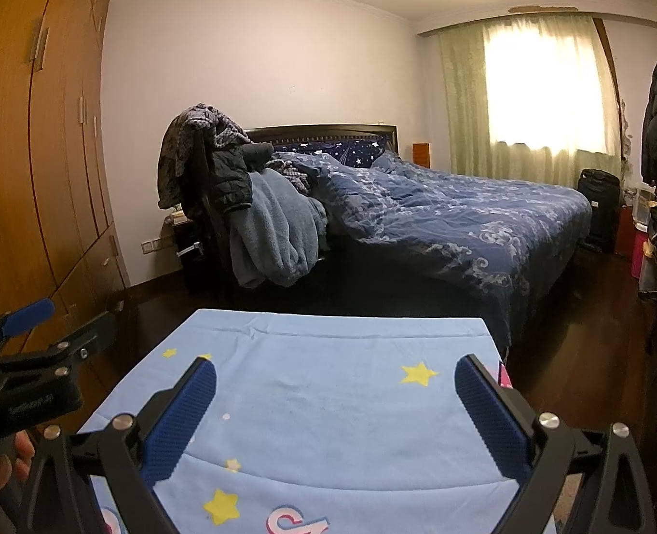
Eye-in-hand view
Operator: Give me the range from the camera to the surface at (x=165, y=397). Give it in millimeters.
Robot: 80 mm.
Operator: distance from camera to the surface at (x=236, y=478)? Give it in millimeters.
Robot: 235 mm.
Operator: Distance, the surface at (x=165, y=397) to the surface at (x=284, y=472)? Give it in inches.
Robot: 9.1 in.
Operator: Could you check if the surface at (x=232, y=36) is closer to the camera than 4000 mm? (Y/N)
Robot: Y.
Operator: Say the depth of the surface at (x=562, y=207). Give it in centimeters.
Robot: 94.0 cm.
